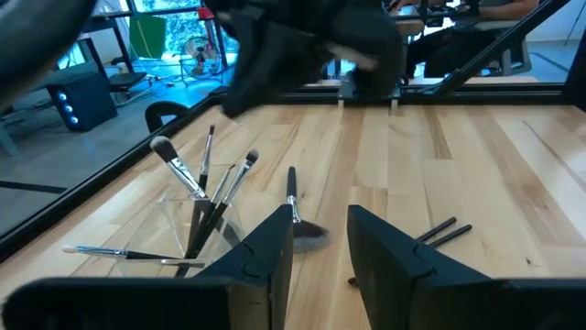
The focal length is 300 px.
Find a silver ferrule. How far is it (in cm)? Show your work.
Location: (178, 166)
Edges: (172, 160), (202, 198)
Span in pixels = sqrt((202 - 172)**2 + (198 - 160)**2) = 48 px
True span ~ 4.6 cm
Depth = focal length * true span / span in pixels = 300 * 4.6 / 48 = 28.8 cm
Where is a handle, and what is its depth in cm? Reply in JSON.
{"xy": [291, 178], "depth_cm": 41.0}
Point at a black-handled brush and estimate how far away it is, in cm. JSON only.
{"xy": [309, 235], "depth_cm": 32.3}
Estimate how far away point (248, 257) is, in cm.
6.7
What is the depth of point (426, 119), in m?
0.543
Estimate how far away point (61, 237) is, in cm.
35.9
